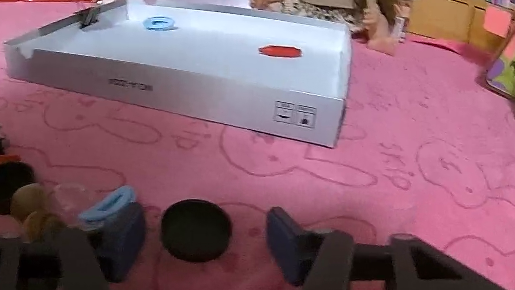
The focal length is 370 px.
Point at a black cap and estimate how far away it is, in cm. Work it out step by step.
Location: (195, 236)
Endpoints: (159, 231), (232, 231)
Apparent span = 232 − 159 = 73 px
Real span ≈ 3.3 cm
Depth = focal length × real span ÷ apparent span = 370 × 3.3 ÷ 73 = 16.7 cm
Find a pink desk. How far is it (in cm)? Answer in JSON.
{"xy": [408, 154], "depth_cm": 22.9}
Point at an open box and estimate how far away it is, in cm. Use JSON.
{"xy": [160, 84], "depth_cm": 25.7}
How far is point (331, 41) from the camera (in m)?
0.408
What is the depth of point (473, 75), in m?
0.387
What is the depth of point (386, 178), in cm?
20.6
